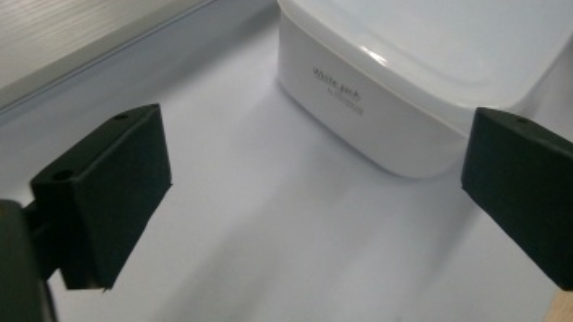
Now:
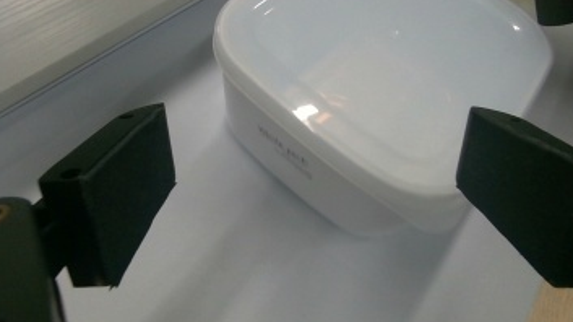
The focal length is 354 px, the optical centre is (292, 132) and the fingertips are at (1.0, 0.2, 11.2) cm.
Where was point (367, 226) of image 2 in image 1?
[415, 168]
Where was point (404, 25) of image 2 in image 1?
out of view
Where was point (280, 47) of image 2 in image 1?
out of view
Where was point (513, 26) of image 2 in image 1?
out of view
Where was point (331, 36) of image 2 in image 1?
out of view
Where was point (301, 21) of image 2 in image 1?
out of view
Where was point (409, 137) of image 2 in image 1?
[460, 67]
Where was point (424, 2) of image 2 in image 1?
out of view
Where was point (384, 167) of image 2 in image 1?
[439, 88]
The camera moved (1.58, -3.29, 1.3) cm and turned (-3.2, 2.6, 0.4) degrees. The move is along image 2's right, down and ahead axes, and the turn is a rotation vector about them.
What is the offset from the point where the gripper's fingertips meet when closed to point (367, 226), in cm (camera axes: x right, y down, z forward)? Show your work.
In image 1: (415, 168)
Lens distortion: small
With the camera's turn undone = (415, 168) rotated by (3.2, -2.6, -0.4) degrees = (397, 147)
Parallax in y = 147 − 226 = -79 px
Pixels from centre = 147 − 132 = 15 px
Depth = (focal length × move down − pixels from centre × move ahead) / parallax = (354 × (-3.29) − 15 × 1.3) / (-79) = (-1164.66 − 19.5) / (-79) = -1184.16 / (-79) = 15.0 cm
Right of the camera = (x − centre x) × depth / focal length = (367 − 292) × 15.0 / 354 = 3.2 cm
Down from the camera = (y − centre y) × depth / focal length = (226 − 132) × 15.0 / 354 = 4.0 cm
From the fingertips = (right, down, depth) − fingertips = (3.2, 4.0, 15.0) − (1.0, 0.2, 11.2) = (2.2, 3.8, 3.8) cm
Would the fingertips close on that exact spot? no
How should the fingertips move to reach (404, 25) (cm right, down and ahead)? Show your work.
In image 1: out of view, so can't triangulate
Estimated depth ≈ 14.4 cm
Right of the camera = (x − centre x) × depth / focal length = (404 − 292) × 14.4 / 354 = 4.6 cm
Down from the camera = (y − centre y) × depth / focal length = (25 − 132) × 14.4 / 354 = -4.4 cm
From the fingertips = (right, down, depth) − fingertips = (4.6, -4.4, 14.4) − (1.0, 0.2, 11.2) = (3.6, -4.6, 3.2) cm
Would the fingertips close on that exact spot? no
